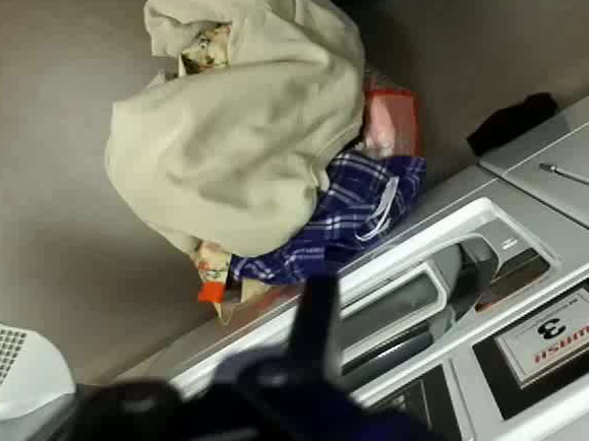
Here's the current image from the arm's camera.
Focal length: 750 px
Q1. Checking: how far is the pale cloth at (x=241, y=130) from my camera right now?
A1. Approx. 1.16 m

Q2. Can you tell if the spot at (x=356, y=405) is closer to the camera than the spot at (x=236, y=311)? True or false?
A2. True

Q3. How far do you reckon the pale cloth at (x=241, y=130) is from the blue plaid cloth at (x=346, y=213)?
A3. Approx. 0.21 m

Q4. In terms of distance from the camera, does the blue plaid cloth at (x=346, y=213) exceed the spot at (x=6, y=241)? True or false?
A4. False

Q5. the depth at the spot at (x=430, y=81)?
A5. Approx. 1.43 m

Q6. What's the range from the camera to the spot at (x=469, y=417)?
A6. Approx. 0.47 m

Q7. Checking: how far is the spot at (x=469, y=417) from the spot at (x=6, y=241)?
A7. Approx. 1.29 m

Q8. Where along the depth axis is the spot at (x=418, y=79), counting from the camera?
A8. Approx. 1.44 m

